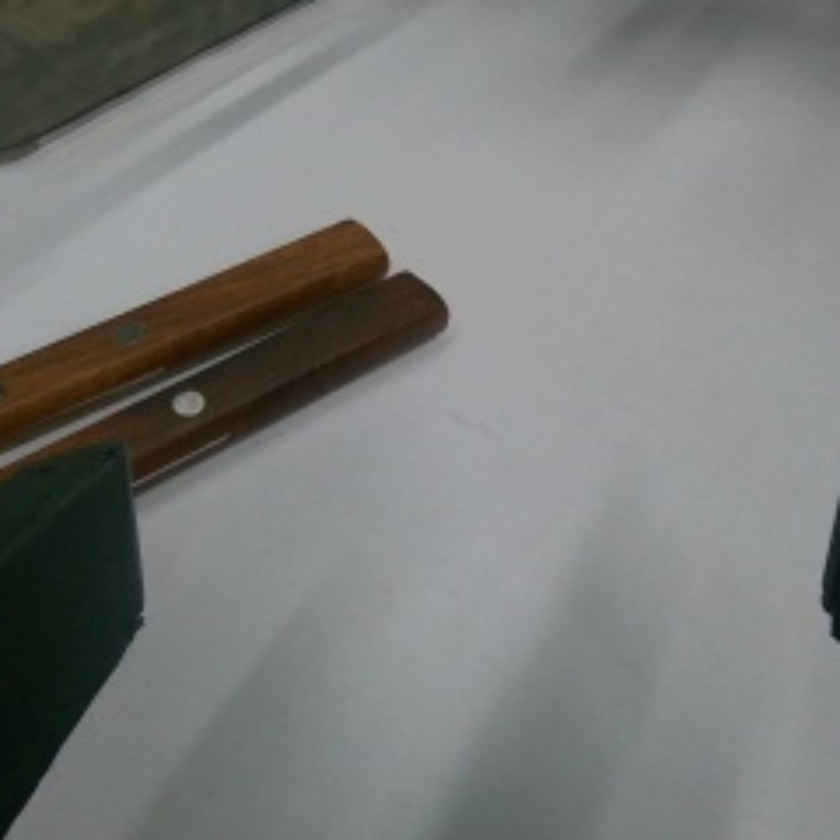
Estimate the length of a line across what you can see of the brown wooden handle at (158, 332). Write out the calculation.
Actual size ≈ 1.5 cm
Edges: (146, 304), (174, 368)
Apparent size = √((174 - 146)² + (368 - 304)²) = 70 px
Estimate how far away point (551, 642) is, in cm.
13.5
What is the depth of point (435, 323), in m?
0.169
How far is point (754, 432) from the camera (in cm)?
17.3
